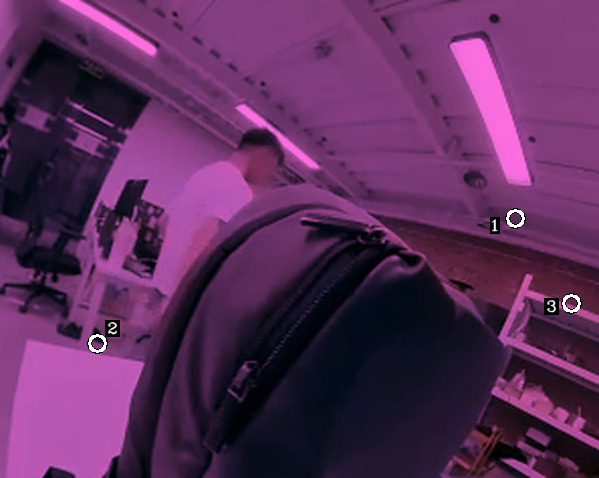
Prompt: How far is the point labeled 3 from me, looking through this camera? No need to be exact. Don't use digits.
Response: two hundred twenty-three centimetres

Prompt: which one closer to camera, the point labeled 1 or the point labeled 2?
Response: the point labeled 2

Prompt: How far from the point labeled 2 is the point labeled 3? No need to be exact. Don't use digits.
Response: four hundred forty centimetres

